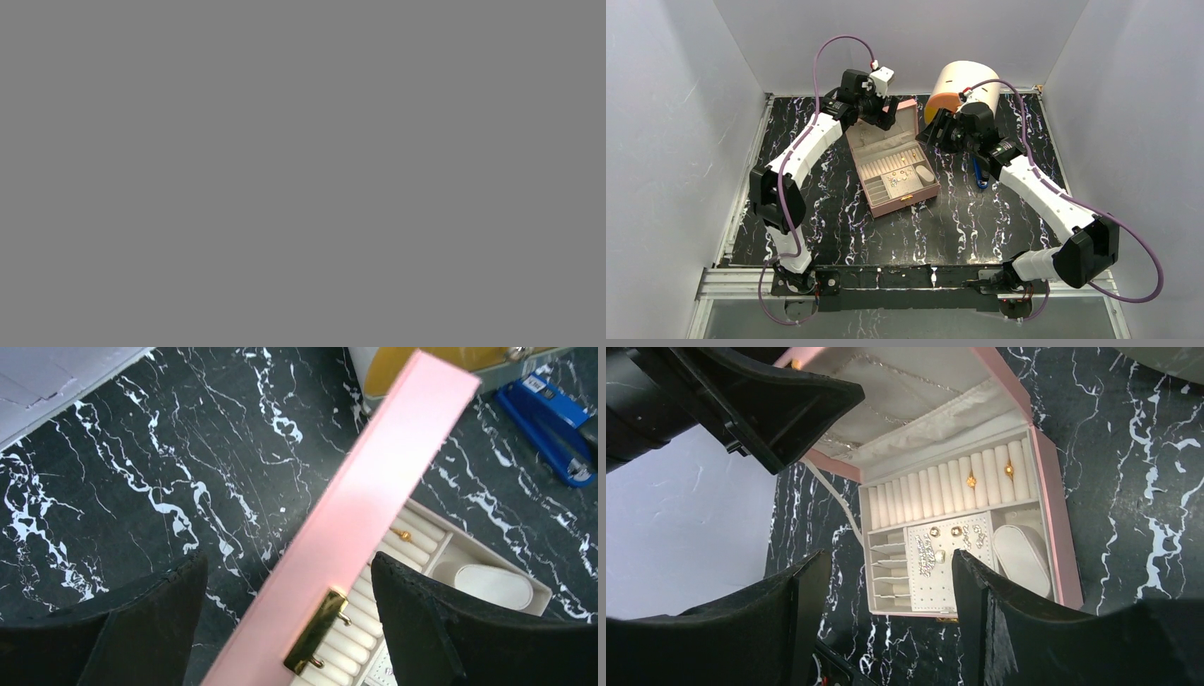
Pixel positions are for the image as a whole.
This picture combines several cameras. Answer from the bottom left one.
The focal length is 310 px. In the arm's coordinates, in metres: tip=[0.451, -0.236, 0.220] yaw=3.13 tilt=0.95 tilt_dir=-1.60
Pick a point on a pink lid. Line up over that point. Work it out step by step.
Pink lid: pixel (366, 495)
Going straight down, the gripper lands at: (288, 555)
Offset right in the picture ≈ 0.029 m
Offset up in the picture ≈ 0.024 m
Picture right, in the arm's axes = (cos(yaw), sin(yaw)) = (cos(3.13), sin(3.13)) = (-1.000, 0.012)
Picture up, in the arm's axes = (-sin(yaw), cos(yaw)) = (-0.012, -1.000)
Move = offset right × picture right + offset up × picture up = 0.029 × (-1.000, 0.012) + 0.024 × (-0.012, -1.000) = (-0.029, -0.024) m
Goal = tip + move = (0.451, -0.236) + (-0.029, -0.024) = (0.422, -0.260) m
Distance to move = √((-0.029)² + (-0.024)²) = 0.038 m
Lined up before moving (within 0.02 m)? 0.038 ≥ 0.02, so no
